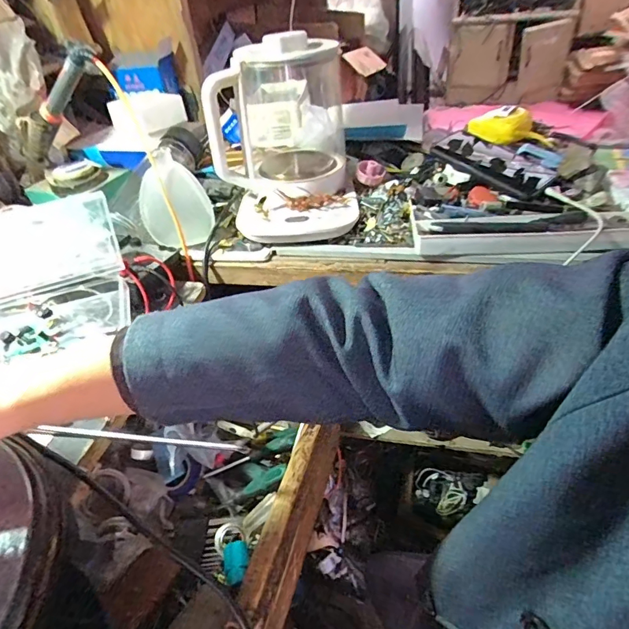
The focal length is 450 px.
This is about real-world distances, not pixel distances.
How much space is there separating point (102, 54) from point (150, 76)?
0.426 feet

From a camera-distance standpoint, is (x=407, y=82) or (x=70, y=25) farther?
(x=407, y=82)

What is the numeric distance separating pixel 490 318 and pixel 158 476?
451 millimetres

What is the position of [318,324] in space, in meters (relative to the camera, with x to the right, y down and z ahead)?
(0.003, 0.006, 0.302)

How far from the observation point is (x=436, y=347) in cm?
27.3

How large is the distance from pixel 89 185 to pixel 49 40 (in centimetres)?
41.1

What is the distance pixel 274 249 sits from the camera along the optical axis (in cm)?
61.1

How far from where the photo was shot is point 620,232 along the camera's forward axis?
51.7 centimetres

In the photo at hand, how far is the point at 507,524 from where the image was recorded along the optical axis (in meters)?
0.28

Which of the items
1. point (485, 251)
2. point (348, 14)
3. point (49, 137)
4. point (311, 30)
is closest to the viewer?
point (485, 251)

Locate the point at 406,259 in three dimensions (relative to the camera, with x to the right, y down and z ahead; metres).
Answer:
(0.115, -0.069, 0.571)

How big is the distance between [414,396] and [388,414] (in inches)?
1.43

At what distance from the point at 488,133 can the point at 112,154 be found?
628mm

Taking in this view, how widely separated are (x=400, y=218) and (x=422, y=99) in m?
2.19

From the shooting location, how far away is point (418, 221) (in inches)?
23.21

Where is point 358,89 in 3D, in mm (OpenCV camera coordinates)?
(187, -949, 1918)

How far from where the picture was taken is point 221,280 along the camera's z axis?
635 mm

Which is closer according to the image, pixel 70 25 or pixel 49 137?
pixel 49 137

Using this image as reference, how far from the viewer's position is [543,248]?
1.755 feet

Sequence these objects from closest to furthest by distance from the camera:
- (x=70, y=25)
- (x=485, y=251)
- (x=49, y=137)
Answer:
(x=485, y=251)
(x=49, y=137)
(x=70, y=25)

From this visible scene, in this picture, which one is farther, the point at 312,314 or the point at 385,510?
the point at 385,510

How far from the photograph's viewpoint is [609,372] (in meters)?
0.22

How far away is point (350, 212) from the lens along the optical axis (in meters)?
0.62
